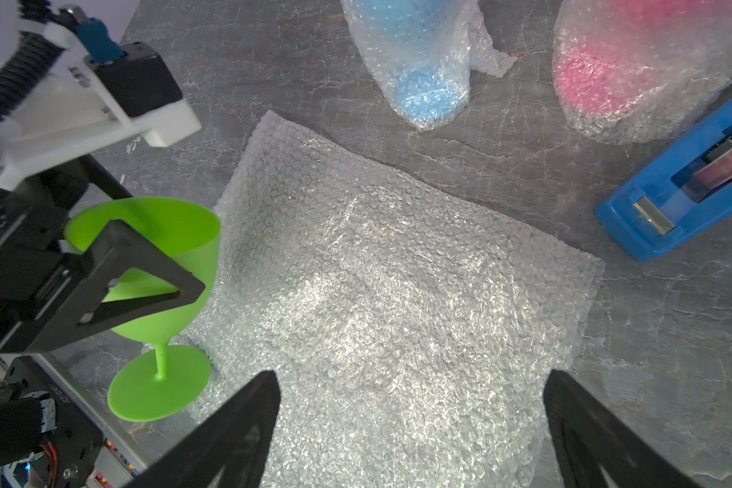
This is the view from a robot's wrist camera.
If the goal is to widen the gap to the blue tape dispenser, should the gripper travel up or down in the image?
down
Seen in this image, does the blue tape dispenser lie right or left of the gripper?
right
